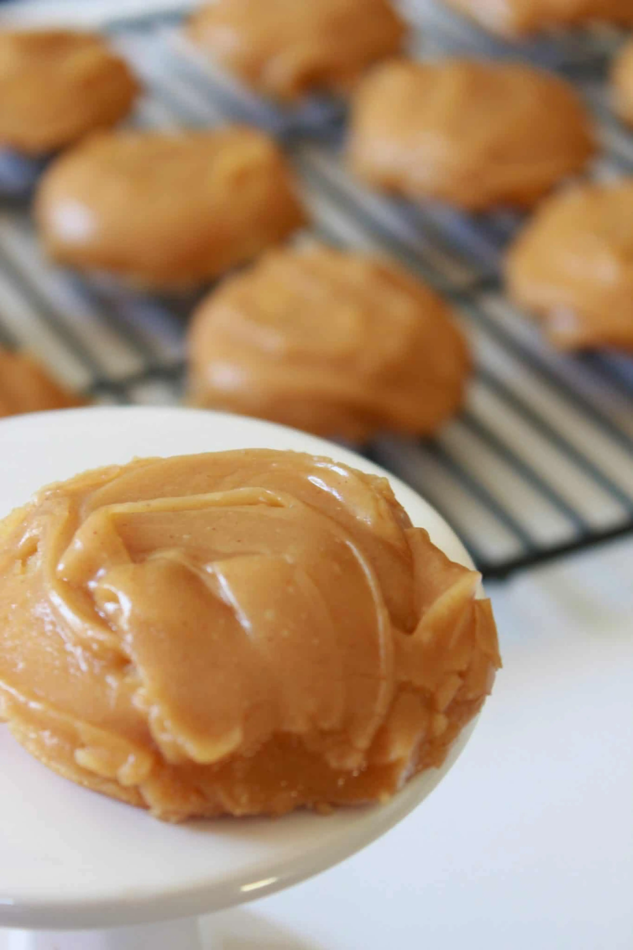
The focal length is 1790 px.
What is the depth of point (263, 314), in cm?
43.9
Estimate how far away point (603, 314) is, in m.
0.452
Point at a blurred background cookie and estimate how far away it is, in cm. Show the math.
Position in the image: (328, 346)
Edge pixels: (190, 331), (469, 363)
Size in the image = sqrt((469 - 190)**2 + (363 - 331)**2) = 281 px
True size ~ 6.8 cm
Distance from the camera = focal length * true size / size in the image = 1790 * 6.8 / 281 = 43.3 cm
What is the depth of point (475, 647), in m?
0.275
